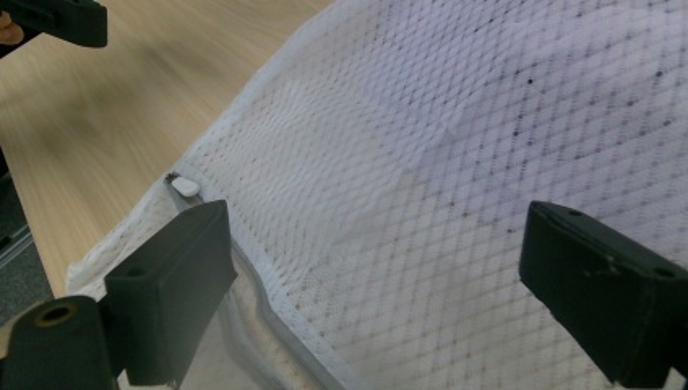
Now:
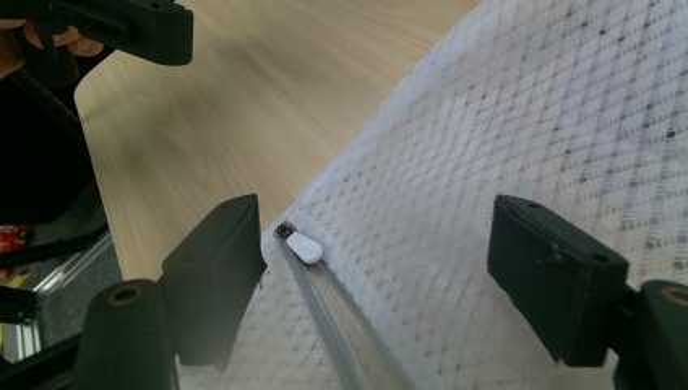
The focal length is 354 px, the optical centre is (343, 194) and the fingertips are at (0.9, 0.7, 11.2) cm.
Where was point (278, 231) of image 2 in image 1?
[167, 179]
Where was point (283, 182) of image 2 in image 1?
[175, 146]
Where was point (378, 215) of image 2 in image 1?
[240, 162]
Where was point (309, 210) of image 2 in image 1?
[191, 162]
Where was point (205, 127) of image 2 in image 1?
[114, 109]
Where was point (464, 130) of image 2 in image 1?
[298, 101]
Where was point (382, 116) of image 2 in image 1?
[246, 93]
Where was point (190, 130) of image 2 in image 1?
[100, 112]
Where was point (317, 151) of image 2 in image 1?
[202, 122]
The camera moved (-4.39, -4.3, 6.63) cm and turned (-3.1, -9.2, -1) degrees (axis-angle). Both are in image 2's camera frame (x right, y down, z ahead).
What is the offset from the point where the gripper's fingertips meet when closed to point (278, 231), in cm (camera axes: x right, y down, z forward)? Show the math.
Match in image 1: (167, 179)
Lens distortion: small
Without the rotation = (167, 179) rotated by (3.1, 9.2, 1) degrees = (233, 159)
Disparity in y = 159 - 231 = -72 px
Pixels from centre = 159 - 194 = -35 px
Depth = (focal length * move down - pixels from centre * move ahead) / disparity = (354 * (-4.3) - (-35) * 6.63) / (-72) = (-1522.2 - (-232.05)) / (-72) = -1290.15 / (-72) = 17.9 cm
Right of the camera = (x - centre x) * depth / focal length = (278 - 343) * 17.9 / 354 = -3.3 cm
Down from the camera = (y - centre y) * depth / focal length = (231 - 194) * 17.9 / 354 = 1.9 cm
From the fingertips = (right, down, depth) - fingertips = (-3.3, 1.9, 17.9) - (0.9, 0.7, 11.2) = (-4.2, 1.2, 6.7) cm
Is that point where the fingertips would close? no
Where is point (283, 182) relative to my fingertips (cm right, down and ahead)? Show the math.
Match in image 1: (175, 146)
Lens distortion: small
Without the rotation = (175, 146) rotated by (3.1, 9.2, 1) degrees = (240, 127)
Disparity in y = 127 - 182 = -55 px
Pixels from centre = 127 - 194 = -67 px
Depth = (focal length * move down - pixels from centre * move ahead) / disparity = (354 * (-4.3) - (-67) * 6.63) / (-55) = (-1522.2 - (-444.21)) / (-55) = -1077.99 / (-55) = 19.6 cm
Right of the camera = (x - centre x) * depth / focal length = (283 - 343) * 19.6 / 354 = -3.3 cm
Down from the camera = (y - centre y) * depth / focal length = (182 - 194) * 19.6 / 354 = -0.7 cm
From the fingertips = (right, down, depth) - fingertips = (-3.3, -0.7, 19.6) - (0.9, 0.7, 11.2) = (-4.2, -1.4, 8.4) cm
Is that point where the fingertips would close? no
